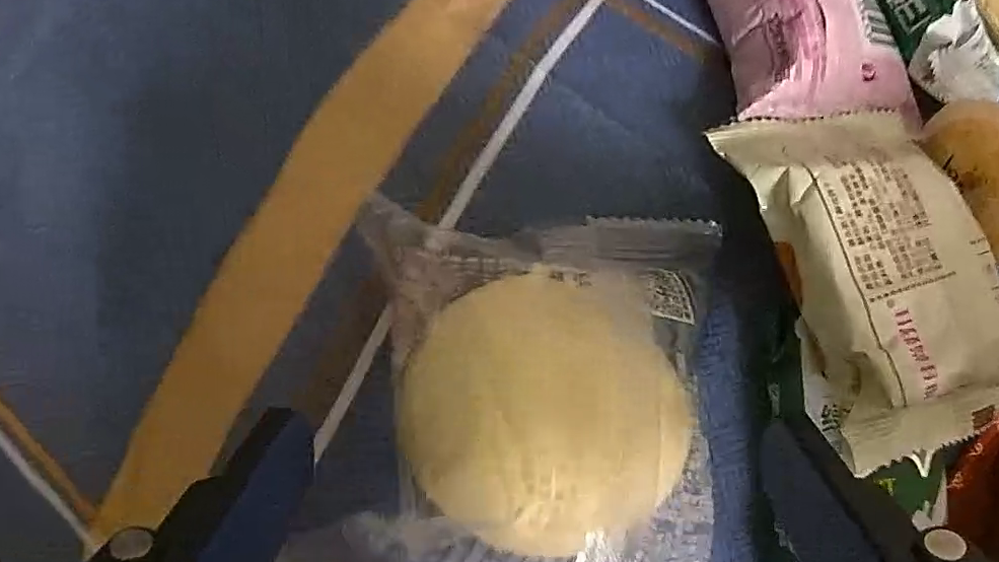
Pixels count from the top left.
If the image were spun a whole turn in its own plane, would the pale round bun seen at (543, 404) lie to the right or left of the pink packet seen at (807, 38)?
Left
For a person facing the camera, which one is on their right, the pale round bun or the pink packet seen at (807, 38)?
The pale round bun
